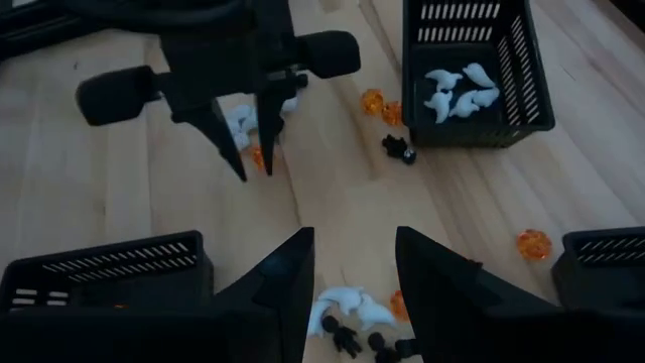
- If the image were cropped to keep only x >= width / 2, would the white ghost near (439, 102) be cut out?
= no
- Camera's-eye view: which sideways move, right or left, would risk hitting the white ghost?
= right
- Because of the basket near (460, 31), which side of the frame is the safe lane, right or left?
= left
